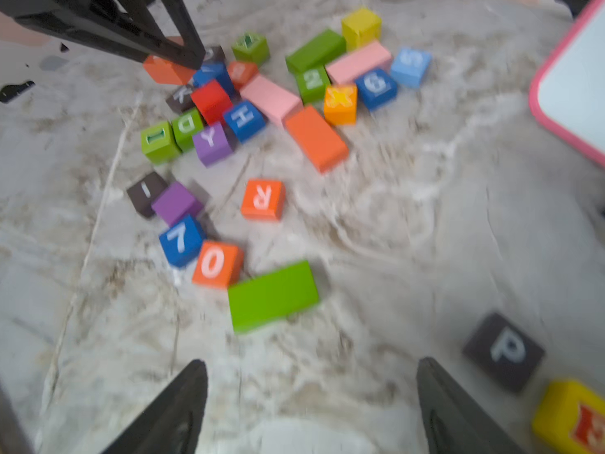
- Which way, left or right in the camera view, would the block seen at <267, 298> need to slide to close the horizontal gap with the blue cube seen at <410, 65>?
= right
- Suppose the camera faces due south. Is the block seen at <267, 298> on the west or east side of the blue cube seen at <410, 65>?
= east
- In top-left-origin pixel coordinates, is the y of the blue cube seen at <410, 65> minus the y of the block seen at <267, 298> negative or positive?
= negative
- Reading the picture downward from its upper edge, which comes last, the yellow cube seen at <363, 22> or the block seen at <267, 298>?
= the block
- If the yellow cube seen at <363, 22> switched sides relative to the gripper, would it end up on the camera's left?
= yes
